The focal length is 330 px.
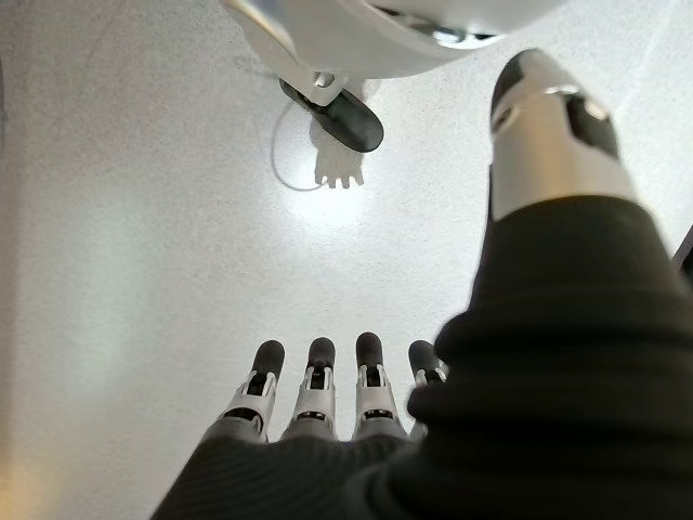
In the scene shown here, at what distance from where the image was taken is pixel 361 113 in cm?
46.5

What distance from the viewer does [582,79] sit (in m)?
0.501

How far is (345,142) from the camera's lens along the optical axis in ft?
1.614

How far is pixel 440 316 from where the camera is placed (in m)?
0.611

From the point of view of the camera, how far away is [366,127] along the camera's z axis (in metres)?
0.474

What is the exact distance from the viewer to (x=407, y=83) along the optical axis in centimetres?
48.9

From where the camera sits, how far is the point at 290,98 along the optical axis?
0.485 m
